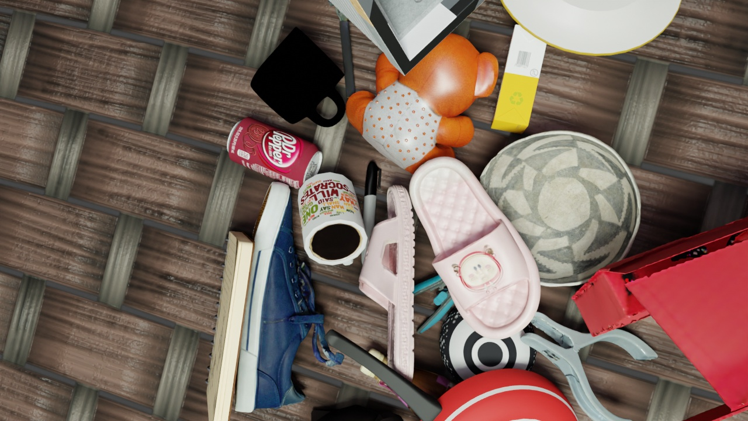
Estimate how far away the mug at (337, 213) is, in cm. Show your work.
Opposite edges: (332, 172), (332, 265)
Actual span across the line of sight ≈ 11.7 cm
Span in the image = 265 − 172 = 93 px
Focal length ≈ 540 px
Distance = focal length × actual span / span in the image = 540 × 11.7 / 93 = 67.9 cm
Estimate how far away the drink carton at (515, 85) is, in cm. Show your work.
Opposite edges: (530, 34), (508, 131)
Actual span across the line of sight ≈ 12.3 cm
Span in the image = √((530 − 508)² + (131 − 34)²) = 99 px
Distance = focal length × actual span / span in the image = 540 × 12.3 / 99 = 67.1 cm
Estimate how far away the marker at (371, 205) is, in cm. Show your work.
Opposite edges: (374, 161), (367, 235)
Actual span across the line of sight ≈ 9.9 cm
Span in the image = √((374 − 367)² + (235 − 161)²) = 74 px
Distance = focal length × actual span / span in the image = 540 × 9.9 / 74 = 72.2 cm
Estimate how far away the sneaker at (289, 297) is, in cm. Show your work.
Opposite edges: (285, 183), (260, 409)
Actual span across the line of sight ≈ 29.1 cm
Span in the image = √((285 − 260)² + (409 − 183)²) = 227 px
Distance = focal length × actual span / span in the image = 540 × 29.1 / 227 = 69.2 cm
